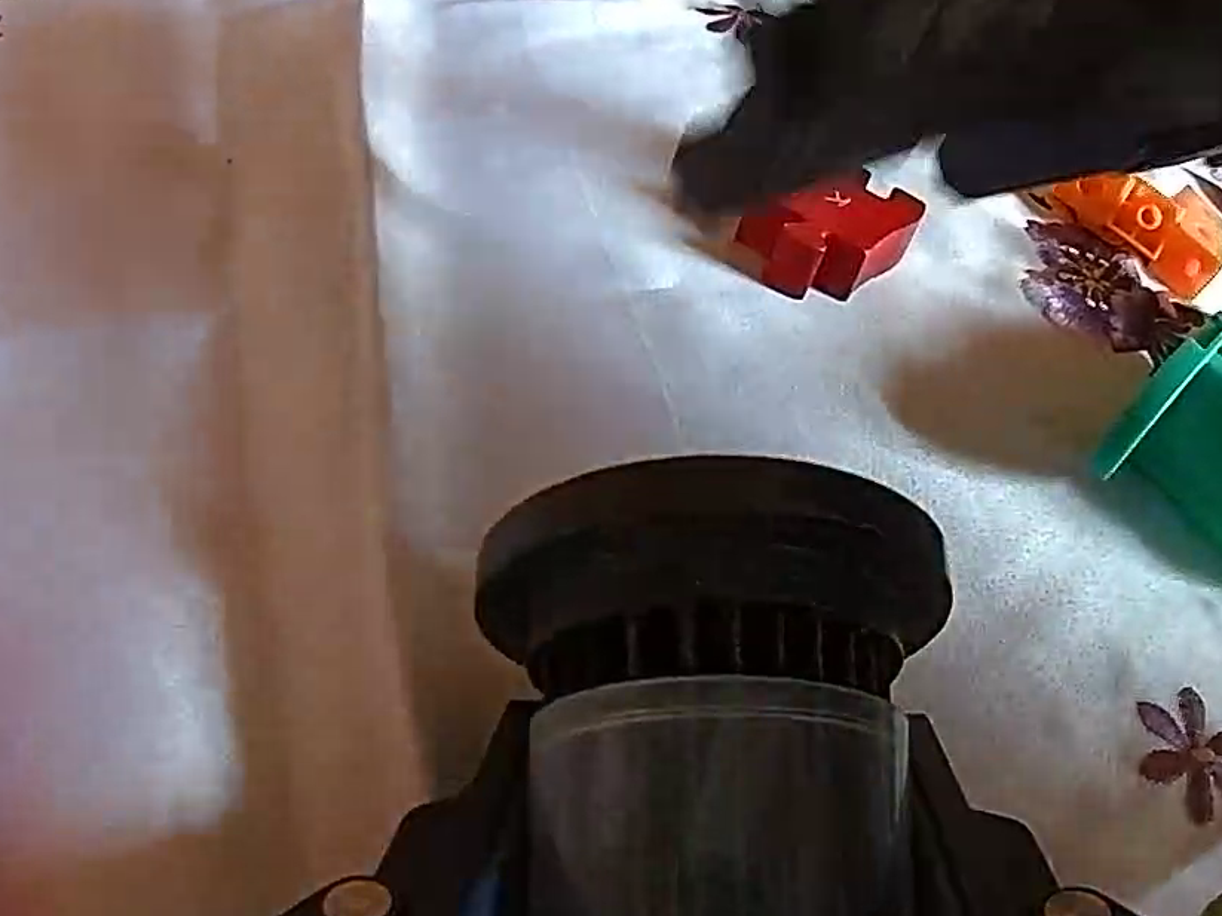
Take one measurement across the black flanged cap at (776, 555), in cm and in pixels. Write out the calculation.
Real size ~ 5.3 cm
Edges: (478, 563), (943, 551)
Size in the image = sqrt((943 - 478)**2 + (563 - 551)**2) = 465 px
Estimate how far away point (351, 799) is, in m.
0.107
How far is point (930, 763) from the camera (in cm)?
10.2
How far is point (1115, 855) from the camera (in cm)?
13.2
